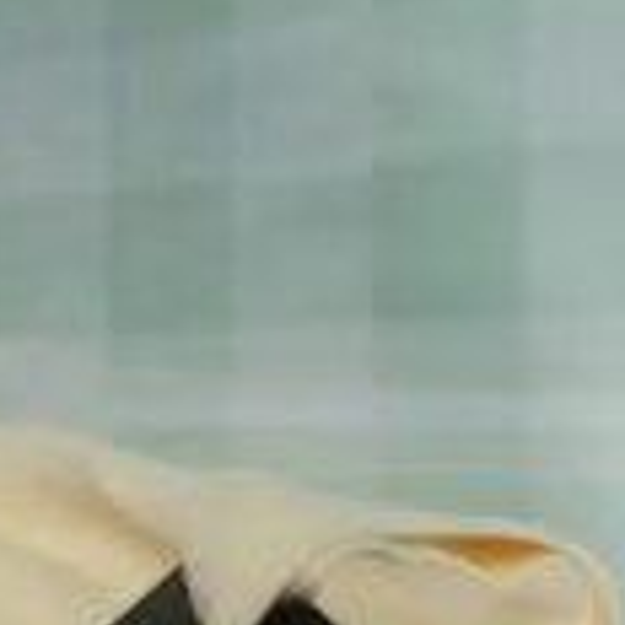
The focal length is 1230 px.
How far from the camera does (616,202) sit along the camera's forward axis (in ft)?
0.98

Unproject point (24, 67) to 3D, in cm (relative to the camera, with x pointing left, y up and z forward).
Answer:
(8.5, 7.2, 36.0)

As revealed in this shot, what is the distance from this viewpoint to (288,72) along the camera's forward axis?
0.33 metres

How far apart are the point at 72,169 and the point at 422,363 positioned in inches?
4.62

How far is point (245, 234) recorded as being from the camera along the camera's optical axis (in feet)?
1.09

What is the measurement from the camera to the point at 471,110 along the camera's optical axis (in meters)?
0.31

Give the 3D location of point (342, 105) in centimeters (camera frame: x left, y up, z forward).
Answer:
(-0.7, 5.4, 32.5)

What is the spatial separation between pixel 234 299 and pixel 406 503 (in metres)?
0.07

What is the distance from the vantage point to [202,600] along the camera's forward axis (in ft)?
0.57

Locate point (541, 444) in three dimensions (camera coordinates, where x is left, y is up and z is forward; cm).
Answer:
(-5.5, -3.2, 30.5)

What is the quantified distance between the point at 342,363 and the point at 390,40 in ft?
0.28

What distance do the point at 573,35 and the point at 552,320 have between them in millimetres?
68

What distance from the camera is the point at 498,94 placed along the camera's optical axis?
0.31 meters

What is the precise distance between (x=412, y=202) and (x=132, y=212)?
81mm

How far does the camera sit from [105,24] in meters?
0.35

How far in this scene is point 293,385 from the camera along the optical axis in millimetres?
328

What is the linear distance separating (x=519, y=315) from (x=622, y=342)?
0.03 metres

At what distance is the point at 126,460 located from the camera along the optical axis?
0.35 meters
